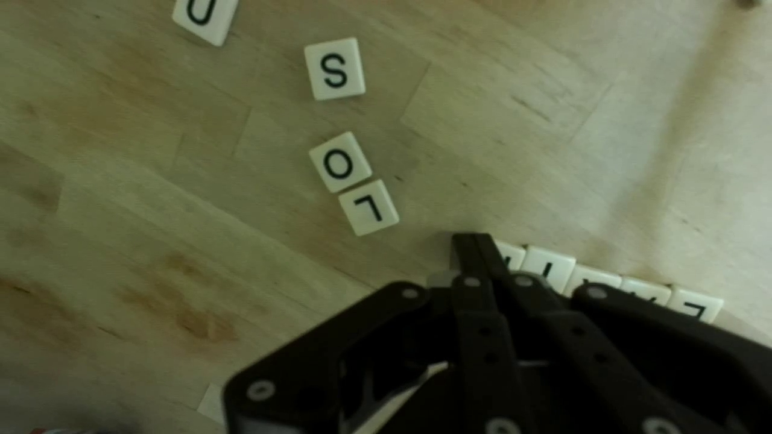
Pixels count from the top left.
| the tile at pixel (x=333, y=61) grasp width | 0.7 in |
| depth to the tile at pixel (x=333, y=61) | 6.0 in |
